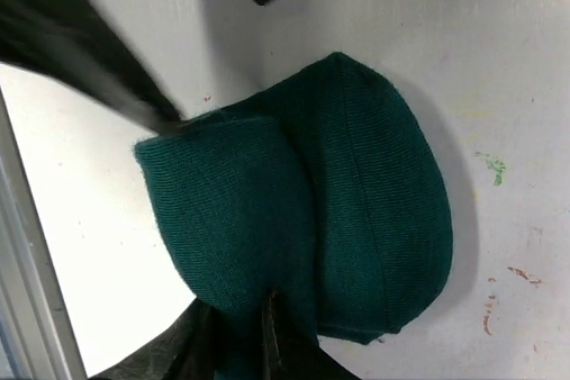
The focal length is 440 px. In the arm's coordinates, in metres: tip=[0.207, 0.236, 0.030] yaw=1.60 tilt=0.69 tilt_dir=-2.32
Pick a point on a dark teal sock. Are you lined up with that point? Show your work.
Dark teal sock: pixel (302, 189)
Where the gripper would land if lowered straight down: (273, 273)
Gap right in the picture ≈ 0.018 m
Gap up in the picture ≈ 0.040 m
Picture right, in the arm's axes = (cos(yaw), sin(yaw)) = (cos(1.60), sin(1.60)) = (-0.029, 1.000)
Picture up, in the arm's axes = (-sin(yaw), cos(yaw)) = (-1.000, -0.029)
Move = gap right * picture right + gap up * picture up = 0.018 * (-0.029, 1.000) + 0.040 * (-1.000, -0.029) = (-0.041, 0.017) m
Goal = tip + move = (0.207, 0.236) + (-0.041, 0.017) = (0.166, 0.253) m
Length of the move = sqrt((-0.041)^2 + 0.017^2) = 0.044 m
Lined up (within 0.02 m)? 0.044 >= 0.02, so no
